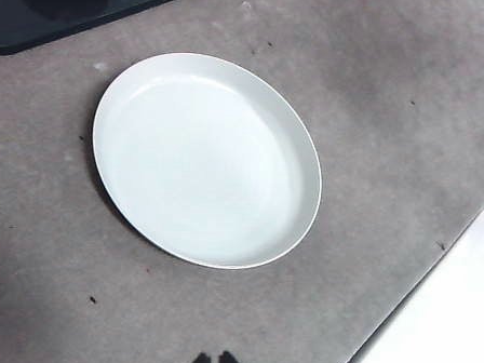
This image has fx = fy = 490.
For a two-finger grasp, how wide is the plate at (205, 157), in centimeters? Approx. 18.8 centimeters.
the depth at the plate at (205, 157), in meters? Approx. 0.394 meters.
